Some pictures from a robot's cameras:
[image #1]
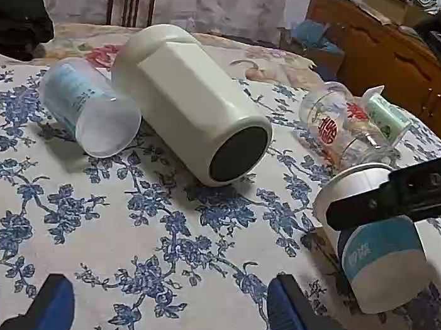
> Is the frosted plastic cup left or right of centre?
Left.
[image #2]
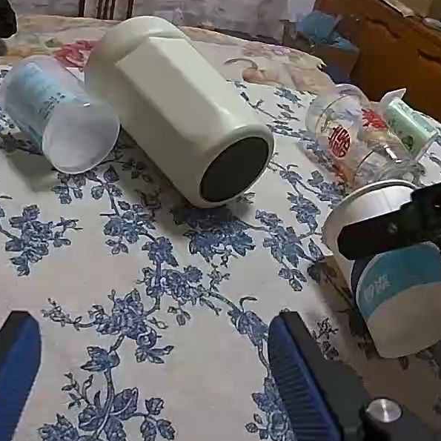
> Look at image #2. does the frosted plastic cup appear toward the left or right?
Left.
